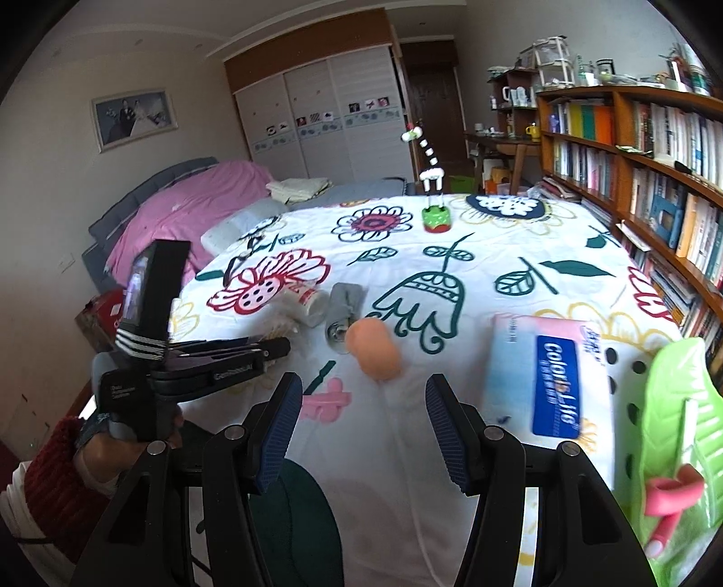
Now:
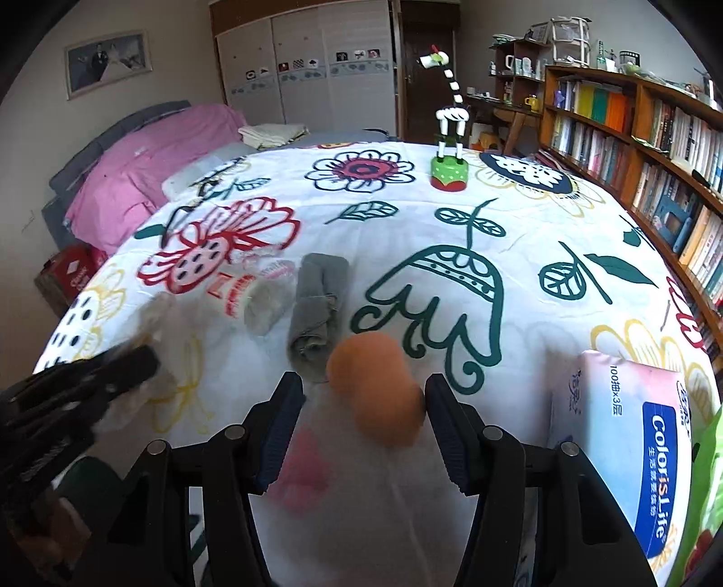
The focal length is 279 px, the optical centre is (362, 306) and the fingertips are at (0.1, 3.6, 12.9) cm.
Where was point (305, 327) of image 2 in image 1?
[334, 321]
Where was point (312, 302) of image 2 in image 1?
[339, 309]
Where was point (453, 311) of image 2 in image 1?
[427, 310]
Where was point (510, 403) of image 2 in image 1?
[462, 359]
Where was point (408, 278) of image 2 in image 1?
[400, 294]
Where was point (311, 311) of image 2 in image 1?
[338, 314]
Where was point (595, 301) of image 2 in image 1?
[541, 294]
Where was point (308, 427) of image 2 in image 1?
[335, 378]
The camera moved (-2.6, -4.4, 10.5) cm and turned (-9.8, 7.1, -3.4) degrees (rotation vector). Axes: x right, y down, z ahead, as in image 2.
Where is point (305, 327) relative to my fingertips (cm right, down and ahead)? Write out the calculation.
In image 1: (334, 321)
Lens distortion: small
Without the rotation = (334, 321) rotated by (9.8, -7.1, 3.4) degrees = (299, 270)
Parallax in y = 270 - 327 = -57 px
Pixels from centre = 270 - 306 = -36 px
Depth = (focal length · move down - pixels from centre · move ahead) / parallax = (279 · (-4.4) - (-36) · 10.5) / (-57) = (-1227.6 - (-378)) / (-57) = -849.6 / (-57) = 14.9 cm
Right of the camera = (x - centre x) · depth / focal length = (305 - 362) · 14.9 / 279 = -3.0 cm
Down from the camera = (y - centre y) · depth / focal length = (327 - 306) · 14.9 / 279 = 1.1 cm
From the fingertips = (right, down, depth) - fingertips = (-3.0, 1.1, 14.9) - (0.1, 3.6, 12.9) = (-3.1, -2.5, 2.0) cm
If I closed now, would that point be between the fingertips? no
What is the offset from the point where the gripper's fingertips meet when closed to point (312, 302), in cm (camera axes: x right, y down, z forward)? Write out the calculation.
In image 1: (339, 309)
Lens distortion: small
Without the rotation = (339, 309) rotated by (9.8, -7.1, 3.4) degrees = (304, 258)
Parallax in y = 258 - 302 = -44 px
Pixels from centre = 258 - 306 = -48 px
Depth = (focal length · move down - pixels from centre · move ahead) / parallax = (279 · (-4.4) - (-48) · 10.5) / (-44) = (-1227.6 - (-504)) / (-44) = -723.6 / (-44) = 16.4 cm
Right of the camera = (x - centre x) · depth / focal length = (312 - 362) · 16.4 / 279 = -2.9 cm
Down from the camera = (y - centre y) · depth / focal length = (302 - 306) · 16.4 / 279 = -0.2 cm
From the fingertips = (right, down, depth) - fingertips = (-2.9, -0.2, 16.4) - (0.1, 3.6, 12.9) = (-3.0, -3.8, 3.5) cm
If I closed now, would that point be between the fingertips? no
